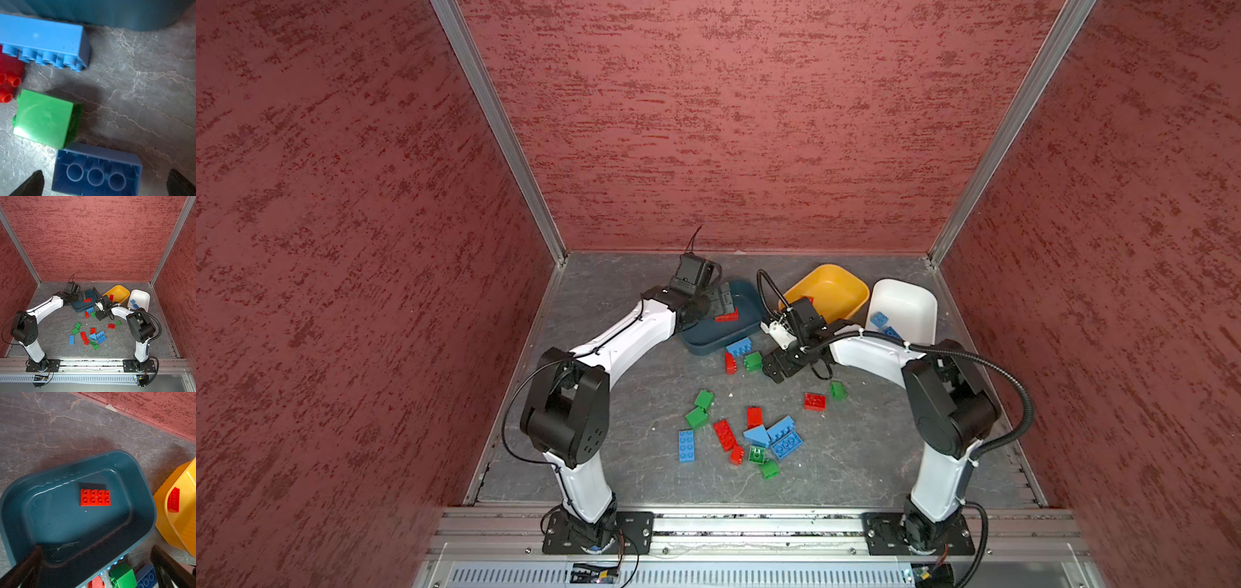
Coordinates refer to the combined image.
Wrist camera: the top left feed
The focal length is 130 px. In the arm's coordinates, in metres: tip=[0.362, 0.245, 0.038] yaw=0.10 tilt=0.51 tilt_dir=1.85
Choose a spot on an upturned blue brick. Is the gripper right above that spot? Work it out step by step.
Upturned blue brick: pixel (97, 176)
Going straight down, the gripper lands at: (102, 175)
Error right in the image ~ -0.004 m
Error up in the image ~ -0.002 m
Image right, in the arm's axes = (cos(yaw), sin(yaw)) = (cos(0.10), sin(0.10)) = (0.995, 0.100)
Image up, in the arm's axes = (-sin(yaw), cos(yaw)) = (-0.100, 0.995)
Move = error right * image right + error up * image up = -0.004 * (0.995, 0.100) + (-0.002) * (-0.100, 0.995) = (-0.004, -0.002) m
New position = tip + move = (0.362, 0.245) + (-0.004, -0.002) = (0.358, 0.243) m
Length of the move = sqrt((-0.004)**2 + (-0.002)**2) = 0.004 m
Lined up (within 0.02 m)? 0.004 < 0.02, so yes
